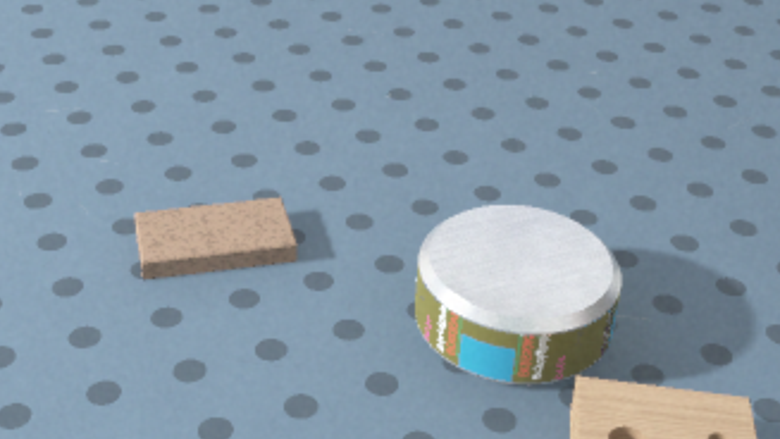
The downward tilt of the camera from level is 36 degrees.
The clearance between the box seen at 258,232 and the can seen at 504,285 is 0.059m.
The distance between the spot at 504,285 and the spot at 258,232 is 0.124m.
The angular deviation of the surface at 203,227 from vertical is 90 degrees.
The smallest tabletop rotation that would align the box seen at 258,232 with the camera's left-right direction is 15 degrees.
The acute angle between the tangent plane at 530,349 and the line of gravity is 0 degrees.
